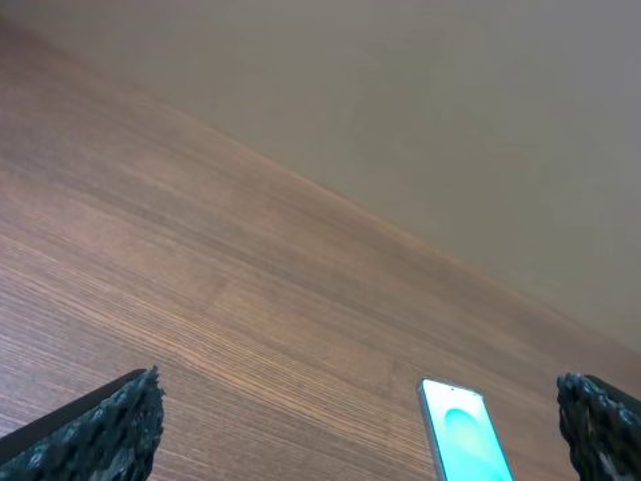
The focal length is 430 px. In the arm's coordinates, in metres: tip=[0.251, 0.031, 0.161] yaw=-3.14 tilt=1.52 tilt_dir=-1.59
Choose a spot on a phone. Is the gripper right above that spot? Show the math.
Phone: at (470, 460)
Where the gripper would land: below the picture
Gap right in the picture ≈ 0.182 m
Gap up in the picture ≈ 0.144 m
Picture right, in the arm's axes = (cos(yaw), sin(yaw)) = (cos(-3.14), sin(-3.14)) = (-1.000, -0.002)
Picture up, in the arm's axes = (-sin(yaw), cos(yaw)) = (0.002, -1.000)
Move = gap right · picture right + gap up · picture up = 0.182 · (-1.000, -0.002) + 0.144 · (0.002, -1.000) = (-0.182, -0.144) m
Target = tip + move = (0.251, 0.031) + (-0.182, -0.144) = (0.069, -0.113) m
Length of the move = √((-0.182)² + (-0.144)²) = 0.232 m
Lined up (within 0.02 m)? 0.232 ≥ 0.02, so no
